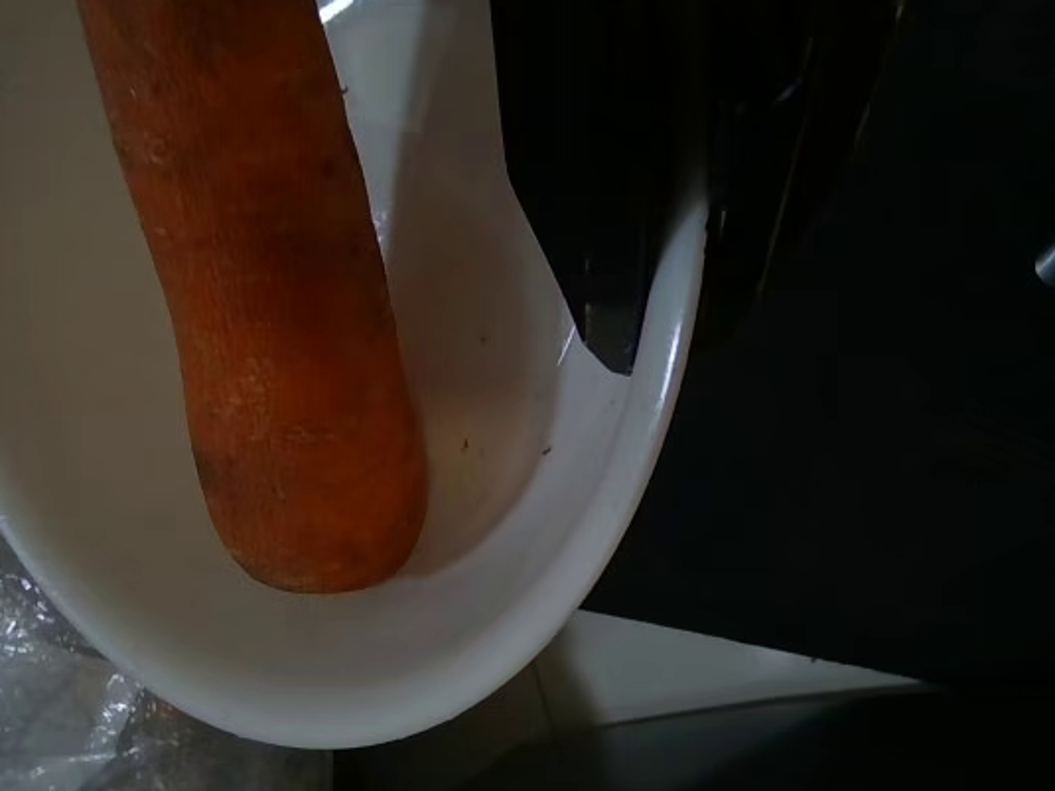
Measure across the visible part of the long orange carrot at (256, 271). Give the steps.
Real size: about 3.0 cm
Edge pixels: (163, 296), (377, 240)
Size in the image = sqrt((377 - 163)^2 + (296 - 240)^2) = 221 px
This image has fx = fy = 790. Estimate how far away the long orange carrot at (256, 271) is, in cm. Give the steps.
Depth = focal length * real size / size in the image = 790 * 3.0 / 221 = 10.7 cm
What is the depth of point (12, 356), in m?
0.129
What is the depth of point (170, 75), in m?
0.093
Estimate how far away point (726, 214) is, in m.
0.069
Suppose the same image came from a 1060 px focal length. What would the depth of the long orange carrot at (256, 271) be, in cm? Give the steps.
Depth = focal length * real size / size in the image = 1060 * 3.0 / 221 = 14.4 cm
